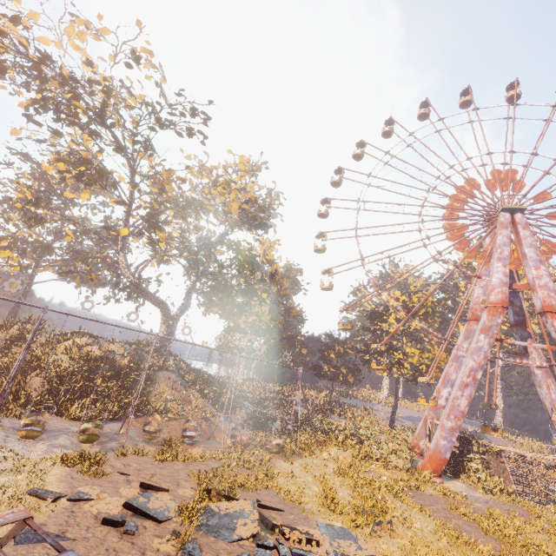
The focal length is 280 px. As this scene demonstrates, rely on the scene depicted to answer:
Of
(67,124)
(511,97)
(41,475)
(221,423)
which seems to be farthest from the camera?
(511,97)

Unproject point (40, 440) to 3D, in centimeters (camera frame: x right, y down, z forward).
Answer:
(-1229, 843, 1438)

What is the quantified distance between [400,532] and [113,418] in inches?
735

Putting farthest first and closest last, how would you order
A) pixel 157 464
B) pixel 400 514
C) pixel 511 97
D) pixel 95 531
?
pixel 511 97 → pixel 157 464 → pixel 400 514 → pixel 95 531

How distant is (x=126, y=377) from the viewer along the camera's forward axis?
2191cm

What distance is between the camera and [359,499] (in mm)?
13602

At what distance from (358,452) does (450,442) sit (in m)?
7.94

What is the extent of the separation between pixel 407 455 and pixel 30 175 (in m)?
62.1

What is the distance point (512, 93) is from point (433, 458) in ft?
151

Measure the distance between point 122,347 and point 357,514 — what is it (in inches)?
914

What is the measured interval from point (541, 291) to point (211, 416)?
32.4m

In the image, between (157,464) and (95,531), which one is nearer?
(95,531)

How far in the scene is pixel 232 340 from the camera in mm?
59688

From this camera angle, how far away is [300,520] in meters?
11.4

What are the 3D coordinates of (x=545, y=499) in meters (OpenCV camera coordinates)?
(19.37, 16.09, 20.16)

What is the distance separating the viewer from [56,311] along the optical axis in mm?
15547

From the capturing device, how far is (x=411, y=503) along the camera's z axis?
13969 mm

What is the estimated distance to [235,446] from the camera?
1867 centimetres

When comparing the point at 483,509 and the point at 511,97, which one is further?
the point at 511,97

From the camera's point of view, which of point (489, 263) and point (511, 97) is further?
point (511, 97)

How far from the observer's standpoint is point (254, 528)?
9875 millimetres

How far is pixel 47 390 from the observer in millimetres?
18469

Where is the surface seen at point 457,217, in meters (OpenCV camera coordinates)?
(21.21, -7.14, 32.88)
